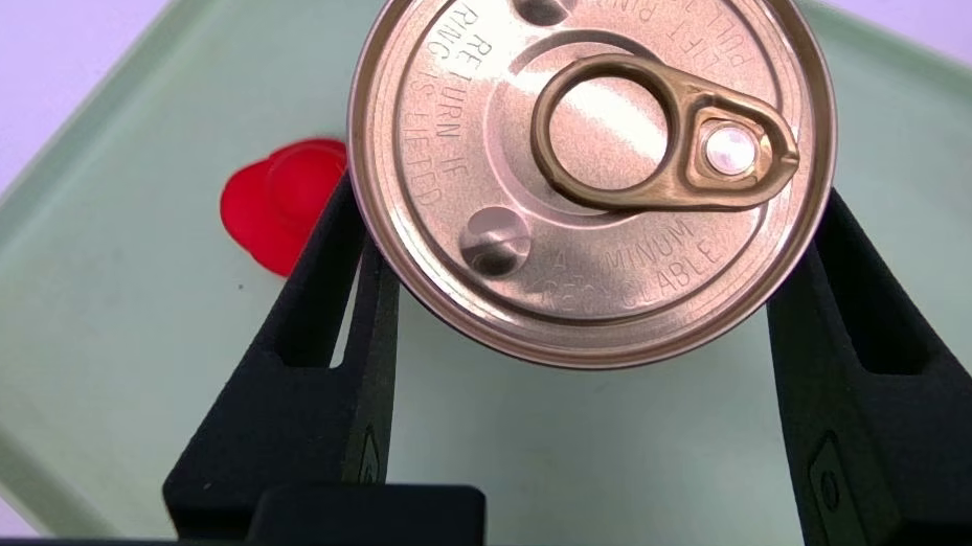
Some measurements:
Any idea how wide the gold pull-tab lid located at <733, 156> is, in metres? The estimated width of the gold pull-tab lid located at <733, 156> is 0.020 meters.
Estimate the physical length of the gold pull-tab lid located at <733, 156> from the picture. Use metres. The length of the gold pull-tab lid located at <733, 156> is about 0.036 meters.
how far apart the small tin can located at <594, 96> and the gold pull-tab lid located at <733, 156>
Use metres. Measured in 3D, the distance from the small tin can located at <594, 96> to the gold pull-tab lid located at <733, 156> is 0.021 meters.
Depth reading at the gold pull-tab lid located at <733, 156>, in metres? From where the picture was taken, the gold pull-tab lid located at <733, 156> is about 0.093 meters away.
